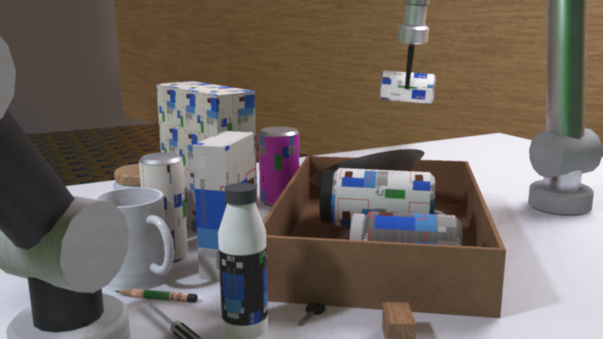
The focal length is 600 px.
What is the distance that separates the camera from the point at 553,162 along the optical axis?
0.922 m

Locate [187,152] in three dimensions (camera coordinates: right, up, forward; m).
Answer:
(-0.160, 0.024, 0.845)

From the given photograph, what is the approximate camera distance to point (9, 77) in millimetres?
425

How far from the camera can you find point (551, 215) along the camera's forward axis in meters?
0.933

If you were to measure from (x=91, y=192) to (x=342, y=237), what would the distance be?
488 millimetres

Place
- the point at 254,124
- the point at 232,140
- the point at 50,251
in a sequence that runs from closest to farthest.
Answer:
the point at 50,251 < the point at 232,140 < the point at 254,124

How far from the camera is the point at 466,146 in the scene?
55.97 inches

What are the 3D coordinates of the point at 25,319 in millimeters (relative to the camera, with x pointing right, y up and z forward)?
(-252, -137, 550)

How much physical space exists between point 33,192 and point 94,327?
5.55 inches

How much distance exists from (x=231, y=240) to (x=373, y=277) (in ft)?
0.541

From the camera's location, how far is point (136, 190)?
72.9cm

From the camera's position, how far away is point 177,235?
0.753 metres

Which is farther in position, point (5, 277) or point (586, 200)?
point (586, 200)

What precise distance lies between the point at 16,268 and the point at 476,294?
437 mm

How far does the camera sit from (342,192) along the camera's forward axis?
74.2 cm

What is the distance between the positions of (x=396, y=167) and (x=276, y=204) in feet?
0.589

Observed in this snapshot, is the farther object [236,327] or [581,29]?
[581,29]

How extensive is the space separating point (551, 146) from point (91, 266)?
0.704 metres

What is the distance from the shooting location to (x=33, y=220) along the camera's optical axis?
0.481 m

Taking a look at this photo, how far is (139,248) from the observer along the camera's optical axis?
673 mm

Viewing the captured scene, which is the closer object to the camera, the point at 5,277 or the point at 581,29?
the point at 5,277

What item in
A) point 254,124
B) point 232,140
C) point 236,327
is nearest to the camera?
point 236,327

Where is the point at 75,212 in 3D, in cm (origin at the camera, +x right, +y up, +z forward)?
(-18.7, -3.6, 49.8)
